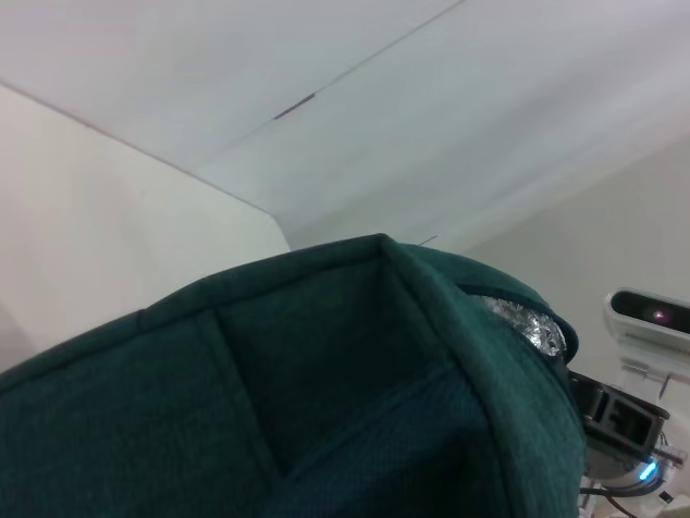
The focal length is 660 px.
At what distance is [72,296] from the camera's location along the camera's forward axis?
1.220ft

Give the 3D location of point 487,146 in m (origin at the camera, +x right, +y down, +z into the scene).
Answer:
(0.191, -0.152, 0.900)

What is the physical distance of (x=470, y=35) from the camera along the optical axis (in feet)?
1.956

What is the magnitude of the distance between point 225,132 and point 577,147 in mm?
710

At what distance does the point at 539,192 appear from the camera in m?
1.282

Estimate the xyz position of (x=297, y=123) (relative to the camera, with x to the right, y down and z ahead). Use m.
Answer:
(-0.044, -0.126, 0.616)

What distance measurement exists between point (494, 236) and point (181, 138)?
1037 mm

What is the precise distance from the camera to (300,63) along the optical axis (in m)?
0.526

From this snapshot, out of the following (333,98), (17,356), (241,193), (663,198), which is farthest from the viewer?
(663,198)

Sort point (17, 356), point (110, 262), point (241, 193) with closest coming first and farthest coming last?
point (17, 356) < point (110, 262) < point (241, 193)

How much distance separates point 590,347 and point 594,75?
0.798 metres

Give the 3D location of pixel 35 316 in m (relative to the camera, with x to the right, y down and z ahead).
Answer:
(-0.155, 0.029, 0.334)

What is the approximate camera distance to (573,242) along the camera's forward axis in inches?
57.67

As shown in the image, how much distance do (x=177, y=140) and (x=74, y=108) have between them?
4.17 inches

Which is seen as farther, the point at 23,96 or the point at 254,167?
the point at 254,167

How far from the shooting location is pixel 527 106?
819mm

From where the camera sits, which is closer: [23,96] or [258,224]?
[23,96]

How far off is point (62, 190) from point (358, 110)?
310 mm

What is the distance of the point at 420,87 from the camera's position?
65.1 cm

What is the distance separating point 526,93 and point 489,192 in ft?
1.147

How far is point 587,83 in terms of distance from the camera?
2.726 ft

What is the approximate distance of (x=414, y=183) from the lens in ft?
3.005

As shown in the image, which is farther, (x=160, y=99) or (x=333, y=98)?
(x=333, y=98)
